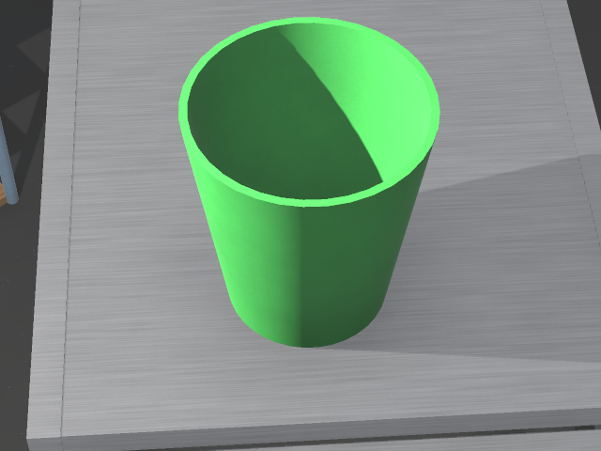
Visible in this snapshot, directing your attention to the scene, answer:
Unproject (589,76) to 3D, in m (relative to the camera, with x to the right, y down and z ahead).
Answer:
(0.533, -0.275, 2.727)

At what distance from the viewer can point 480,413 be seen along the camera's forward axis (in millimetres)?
547

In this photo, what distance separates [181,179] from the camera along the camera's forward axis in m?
0.62

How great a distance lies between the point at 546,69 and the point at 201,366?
0.22 metres

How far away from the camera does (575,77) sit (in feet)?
2.15

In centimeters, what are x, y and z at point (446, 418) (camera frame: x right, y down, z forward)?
(5.4, 7.2, 54.8)

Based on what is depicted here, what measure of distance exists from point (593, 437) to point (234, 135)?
0.18 metres

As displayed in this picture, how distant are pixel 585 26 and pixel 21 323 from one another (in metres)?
1.21

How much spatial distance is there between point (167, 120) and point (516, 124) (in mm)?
151

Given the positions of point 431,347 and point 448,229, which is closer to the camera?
point 431,347

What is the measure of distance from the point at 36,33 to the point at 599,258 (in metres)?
2.32

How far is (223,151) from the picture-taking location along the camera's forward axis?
1.806ft

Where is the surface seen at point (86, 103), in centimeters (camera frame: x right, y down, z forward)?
(-9.4, -5.3, 64.6)

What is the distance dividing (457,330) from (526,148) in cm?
10.1

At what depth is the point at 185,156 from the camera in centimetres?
62.7

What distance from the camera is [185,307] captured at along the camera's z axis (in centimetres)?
57.7

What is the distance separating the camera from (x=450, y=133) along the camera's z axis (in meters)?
0.64

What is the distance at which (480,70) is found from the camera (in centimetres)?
66.0

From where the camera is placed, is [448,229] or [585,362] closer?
[585,362]

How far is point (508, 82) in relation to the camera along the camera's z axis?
65.5 centimetres
